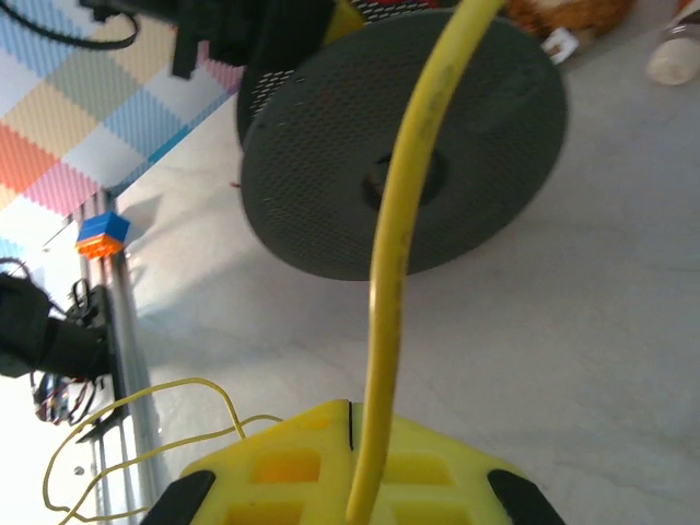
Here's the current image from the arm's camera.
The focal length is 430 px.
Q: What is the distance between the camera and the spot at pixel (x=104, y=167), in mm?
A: Approximately 692 mm.
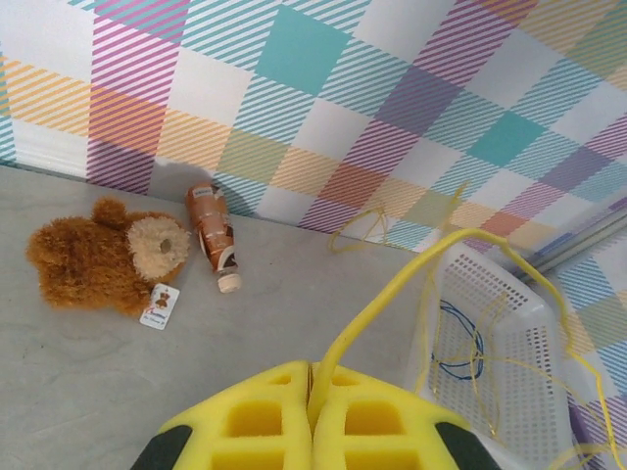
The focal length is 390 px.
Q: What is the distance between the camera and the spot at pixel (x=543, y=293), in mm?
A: Approximately 902 mm.
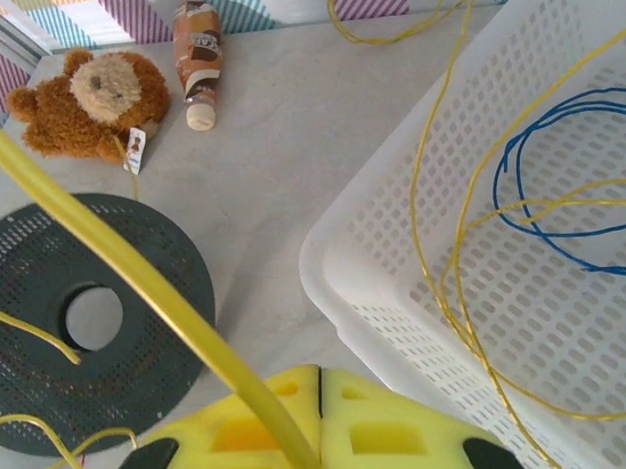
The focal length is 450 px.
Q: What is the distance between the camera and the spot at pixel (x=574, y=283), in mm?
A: Approximately 318 mm.
